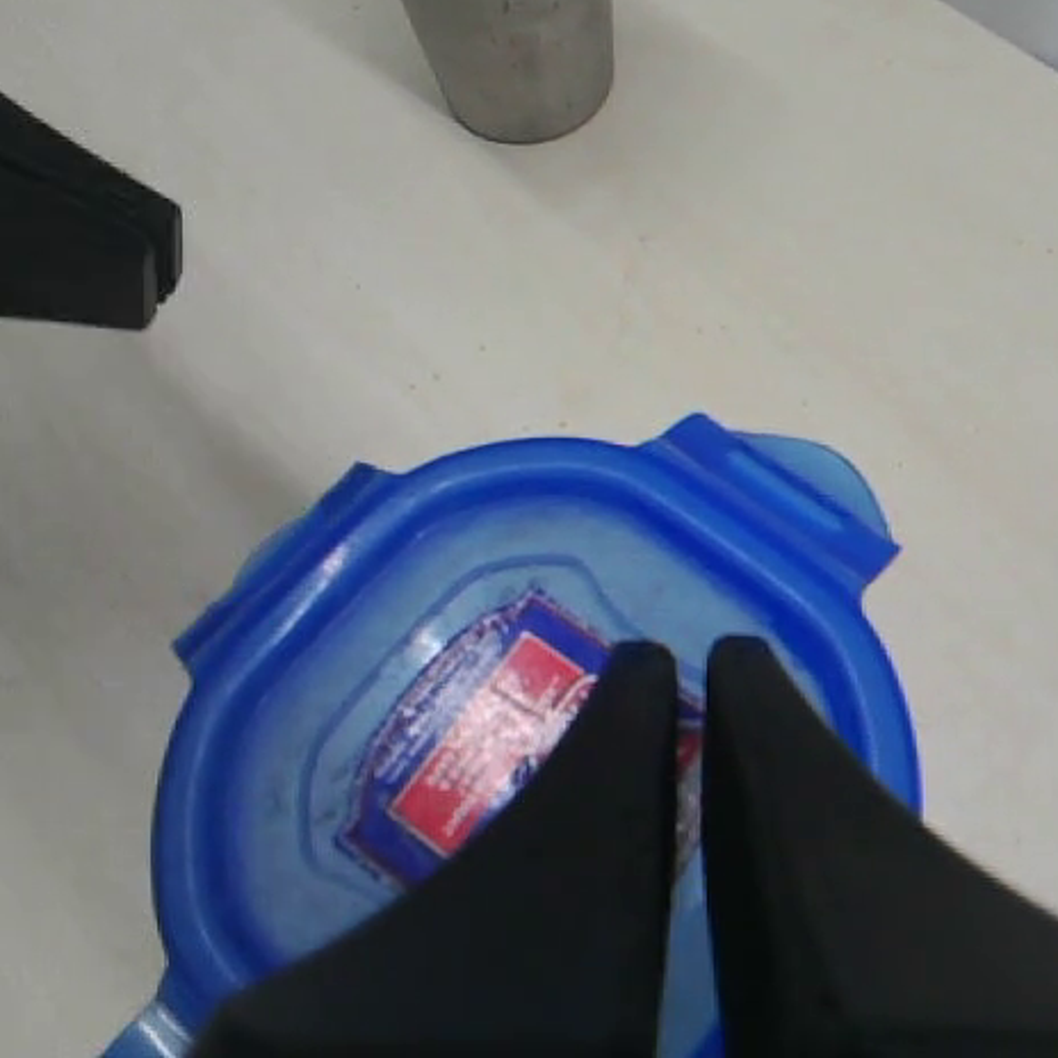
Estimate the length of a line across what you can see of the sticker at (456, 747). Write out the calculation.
Real span ≈ 3.4 cm
Edges: (367, 864), (561, 611)
Span in the image = √((561 - 367)² + (864 - 611)²) = 319 px
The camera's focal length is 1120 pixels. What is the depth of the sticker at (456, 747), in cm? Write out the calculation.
Depth = focal length × real span / span in the image = 1120 × 3.4 / 319 = 11.9 cm
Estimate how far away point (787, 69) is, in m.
0.398
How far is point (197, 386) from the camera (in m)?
0.354
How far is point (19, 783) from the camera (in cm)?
30.2
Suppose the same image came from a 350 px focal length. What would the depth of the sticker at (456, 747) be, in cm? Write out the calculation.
Depth = focal length × real span / span in the image = 350 × 3.4 / 319 = 3.7 cm
